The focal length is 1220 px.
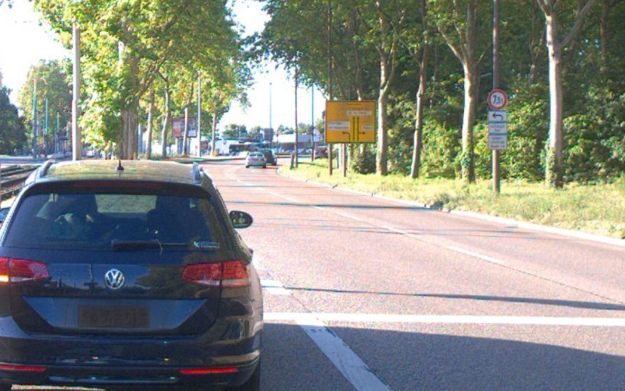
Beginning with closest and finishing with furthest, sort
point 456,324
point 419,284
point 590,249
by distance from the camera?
1. point 456,324
2. point 419,284
3. point 590,249

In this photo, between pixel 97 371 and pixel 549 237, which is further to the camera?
pixel 549 237

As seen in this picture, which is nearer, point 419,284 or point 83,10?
point 419,284

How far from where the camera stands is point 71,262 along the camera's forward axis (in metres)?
6.50

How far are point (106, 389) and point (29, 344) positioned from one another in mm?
481

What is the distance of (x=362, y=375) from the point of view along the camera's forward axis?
878 centimetres

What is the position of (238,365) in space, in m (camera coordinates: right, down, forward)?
(-0.41, 0.89, 6.76)

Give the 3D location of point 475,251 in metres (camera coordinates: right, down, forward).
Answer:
(2.64, 0.87, 20.53)

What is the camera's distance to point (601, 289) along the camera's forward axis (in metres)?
15.1

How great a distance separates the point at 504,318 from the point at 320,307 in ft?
5.82

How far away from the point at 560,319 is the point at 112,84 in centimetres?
3045

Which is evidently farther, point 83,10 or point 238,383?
point 83,10

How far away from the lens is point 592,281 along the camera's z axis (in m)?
16.0

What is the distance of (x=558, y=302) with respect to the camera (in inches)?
538

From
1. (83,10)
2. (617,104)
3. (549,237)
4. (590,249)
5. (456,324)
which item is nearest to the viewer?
(456,324)

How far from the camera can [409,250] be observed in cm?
2048

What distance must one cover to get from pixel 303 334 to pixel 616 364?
2535 millimetres

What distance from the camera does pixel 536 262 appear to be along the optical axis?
18.9m

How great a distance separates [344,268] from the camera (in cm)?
1675

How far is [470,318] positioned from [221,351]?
565 centimetres

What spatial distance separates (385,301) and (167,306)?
22.1ft

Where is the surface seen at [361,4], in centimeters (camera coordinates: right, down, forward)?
(306, -1142, 7707)

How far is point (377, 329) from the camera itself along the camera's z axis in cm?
1105
